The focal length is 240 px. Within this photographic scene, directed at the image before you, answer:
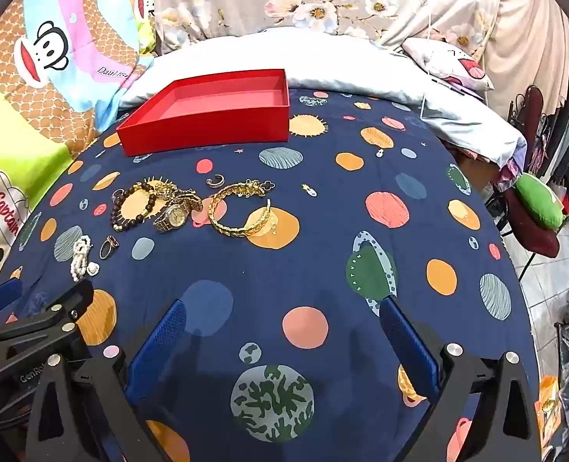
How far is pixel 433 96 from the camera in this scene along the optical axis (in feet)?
1.414

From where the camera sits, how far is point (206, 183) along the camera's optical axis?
244 mm

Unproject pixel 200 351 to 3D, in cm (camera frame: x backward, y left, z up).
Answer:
(-13.7, 5.5, -7.9)

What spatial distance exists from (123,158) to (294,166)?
10.16 inches

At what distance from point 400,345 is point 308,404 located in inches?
2.78

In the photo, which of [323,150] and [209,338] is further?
[323,150]

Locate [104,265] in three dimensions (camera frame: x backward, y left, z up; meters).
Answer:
(-0.175, 0.167, -0.032)

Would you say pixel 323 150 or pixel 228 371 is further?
pixel 323 150

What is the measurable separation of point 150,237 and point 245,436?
0.180 metres

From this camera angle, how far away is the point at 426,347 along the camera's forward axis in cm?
7.1

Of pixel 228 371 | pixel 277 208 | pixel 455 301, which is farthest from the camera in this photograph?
pixel 277 208

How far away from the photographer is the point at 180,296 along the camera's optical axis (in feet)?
0.534

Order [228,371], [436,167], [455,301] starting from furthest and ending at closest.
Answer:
[436,167] > [455,301] > [228,371]

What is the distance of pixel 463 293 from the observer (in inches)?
6.33

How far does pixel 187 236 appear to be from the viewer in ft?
0.652

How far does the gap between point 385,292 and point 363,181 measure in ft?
0.426

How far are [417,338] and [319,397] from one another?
0.079 metres

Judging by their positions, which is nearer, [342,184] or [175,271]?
[175,271]

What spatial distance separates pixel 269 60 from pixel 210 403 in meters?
0.712

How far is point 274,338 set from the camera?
0.478 feet

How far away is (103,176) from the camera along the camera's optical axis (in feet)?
0.863

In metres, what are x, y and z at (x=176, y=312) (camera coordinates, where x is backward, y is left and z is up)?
(-0.104, 0.053, -0.040)

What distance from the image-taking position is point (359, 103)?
41.8cm
